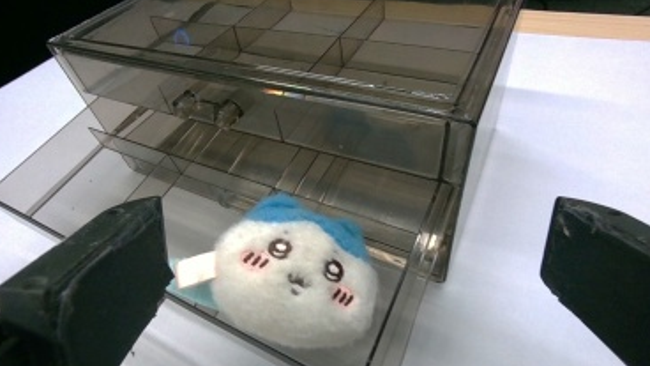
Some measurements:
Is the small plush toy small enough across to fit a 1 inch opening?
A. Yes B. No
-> B. No
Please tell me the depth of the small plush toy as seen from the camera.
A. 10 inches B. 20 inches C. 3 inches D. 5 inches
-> D. 5 inches
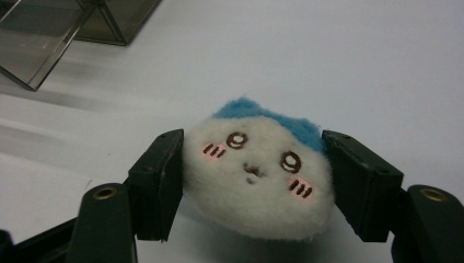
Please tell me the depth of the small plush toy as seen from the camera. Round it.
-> 3 inches
